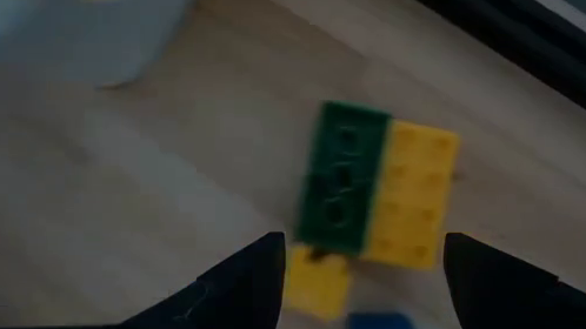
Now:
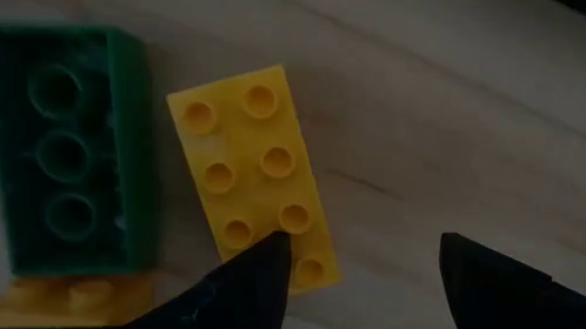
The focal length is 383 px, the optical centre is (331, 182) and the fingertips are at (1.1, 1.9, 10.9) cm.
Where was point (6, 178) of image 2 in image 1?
[309, 182]
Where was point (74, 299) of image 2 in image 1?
[325, 264]
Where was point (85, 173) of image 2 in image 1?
[352, 188]
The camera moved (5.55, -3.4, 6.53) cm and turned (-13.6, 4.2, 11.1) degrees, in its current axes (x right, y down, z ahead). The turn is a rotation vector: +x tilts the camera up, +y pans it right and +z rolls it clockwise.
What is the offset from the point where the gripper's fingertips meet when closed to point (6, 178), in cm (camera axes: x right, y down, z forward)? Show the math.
Match in image 1: (309, 182)
Lens distortion: small
Corrected for the turn = (309, 182) rotated by (13.6, -4.2, -11.1) degrees = (271, 97)
Parallax in x = 271 − 6 = 265 px
Pixels from centre = 271 − 331 = -60 px
Depth = (focal length × move right − pixels from centre × move ahead) ÷ parallax = (383 × 5.55 − (-60) × 6.53) ÷ 265 = (2125.65 − (-391.8)) ÷ 265 = 2517.45 ÷ 265 = 9.5 cm
Right of the camera = (x − centre x) × depth ÷ focal length = (6 − 331) × 9.5 ÷ 383 = -8.1 cm
Down from the camera = (y − centre y) × depth ÷ focal length = (178 − 182) × 9.5 ÷ 383 = -0.1 cm
From the fingertips = (right, down, depth) − fingertips = (-8.1, -0.1, 9.5) − (1.1, 1.9, 10.9) = (-9.2, -2.0, -1.4) cm
Between the fingers? no
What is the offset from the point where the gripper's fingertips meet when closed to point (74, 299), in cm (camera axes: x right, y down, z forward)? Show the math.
Match in image 1: (325, 264)
Lens distortion: small
Corrected for the turn = (325, 264) rotated by (13.6, -4.2, -11.1) degrees = (304, 175)
Parallax in x = 304 − 74 = 230 px
Pixels from centre = 304 − 331 = -27 px
Depth = (focal length × move right − pixels from centre × move ahead) ÷ parallax = (383 × 5.55 − (-27) × 6.53) ÷ 230 = (2125.65 − (-176.31)) ÷ 230 = 2301.96 ÷ 230 = 10.0 cm
Right of the camera = (x − centre x) × depth ÷ focal length = (74 − 331) × 10.0 ÷ 383 = -6.7 cm
Down from the camera = (y − centre y) × depth ÷ focal length = (299 − 182) × 10.0 ÷ 383 = 3.1 cm
From the fingertips = (right, down, depth) − fingertips = (-6.7, 3.1, 10.0) − (1.1, 1.9, 10.9) = (-7.8, 1.2, -0.9) cm
Between the fingers? no
